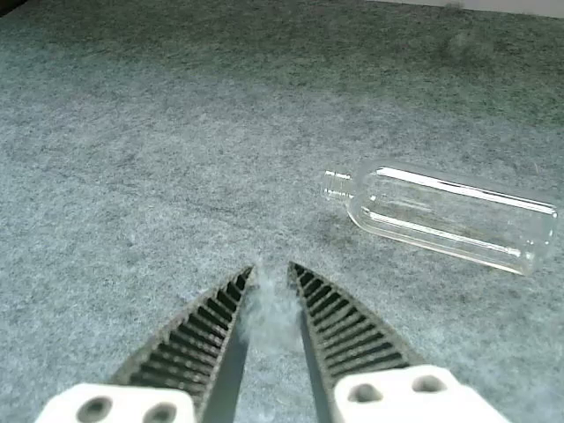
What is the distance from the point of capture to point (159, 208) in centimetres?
25.1

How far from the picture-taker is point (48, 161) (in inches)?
11.16

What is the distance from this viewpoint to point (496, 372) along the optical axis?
0.18 meters

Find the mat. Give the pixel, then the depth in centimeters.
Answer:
(131, 133), 29.7 centimeters

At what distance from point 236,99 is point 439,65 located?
0.17 metres

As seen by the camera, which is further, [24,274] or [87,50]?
[87,50]

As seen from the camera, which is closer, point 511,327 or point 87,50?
point 511,327

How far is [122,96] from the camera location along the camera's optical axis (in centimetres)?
32.6

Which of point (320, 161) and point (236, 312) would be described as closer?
point (236, 312)

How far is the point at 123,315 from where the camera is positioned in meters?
0.21

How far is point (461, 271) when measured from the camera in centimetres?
21.0

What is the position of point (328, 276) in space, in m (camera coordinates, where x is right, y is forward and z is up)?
(0.025, 0.213, -0.035)

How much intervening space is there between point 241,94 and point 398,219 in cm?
16.4

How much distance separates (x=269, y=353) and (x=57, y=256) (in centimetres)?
13.8

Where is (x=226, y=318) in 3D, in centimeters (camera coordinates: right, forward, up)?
(-1.5, 10.9, -2.9)

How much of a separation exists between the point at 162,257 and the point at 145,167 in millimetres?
77

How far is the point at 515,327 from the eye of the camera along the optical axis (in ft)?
0.63

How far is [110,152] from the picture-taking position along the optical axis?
28.5cm
